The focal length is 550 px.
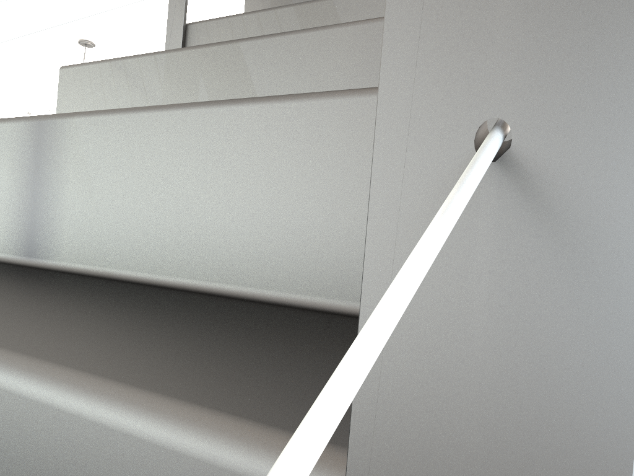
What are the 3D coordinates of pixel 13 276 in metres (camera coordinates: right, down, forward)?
(-0.26, 0.02, 0.47)

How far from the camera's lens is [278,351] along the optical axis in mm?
239

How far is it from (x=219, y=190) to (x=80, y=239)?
18 centimetres

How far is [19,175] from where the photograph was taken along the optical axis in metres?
0.61

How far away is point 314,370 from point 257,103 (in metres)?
0.29

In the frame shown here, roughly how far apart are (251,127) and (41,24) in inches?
112

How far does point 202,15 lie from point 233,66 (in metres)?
1.90

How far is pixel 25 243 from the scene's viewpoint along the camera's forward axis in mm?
599

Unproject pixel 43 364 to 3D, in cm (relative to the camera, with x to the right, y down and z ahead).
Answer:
(-9, 4, 19)

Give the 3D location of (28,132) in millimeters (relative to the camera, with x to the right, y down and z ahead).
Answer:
(-317, -132, 603)

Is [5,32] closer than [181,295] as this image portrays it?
No

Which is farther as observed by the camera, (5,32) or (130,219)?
(5,32)

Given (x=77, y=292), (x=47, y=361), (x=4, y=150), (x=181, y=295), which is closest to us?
(x=47, y=361)

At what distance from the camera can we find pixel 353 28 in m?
0.68

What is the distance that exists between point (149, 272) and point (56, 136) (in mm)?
200

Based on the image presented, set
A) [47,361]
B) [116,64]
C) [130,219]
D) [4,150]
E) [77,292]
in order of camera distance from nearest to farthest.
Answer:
1. [47,361]
2. [77,292]
3. [130,219]
4. [4,150]
5. [116,64]

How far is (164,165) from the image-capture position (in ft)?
1.63

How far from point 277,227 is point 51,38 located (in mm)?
3061

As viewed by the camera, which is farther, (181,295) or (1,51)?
(1,51)

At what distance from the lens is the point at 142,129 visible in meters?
0.51

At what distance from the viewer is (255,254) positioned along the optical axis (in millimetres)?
440

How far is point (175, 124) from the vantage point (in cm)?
49

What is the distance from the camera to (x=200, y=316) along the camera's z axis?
32 centimetres
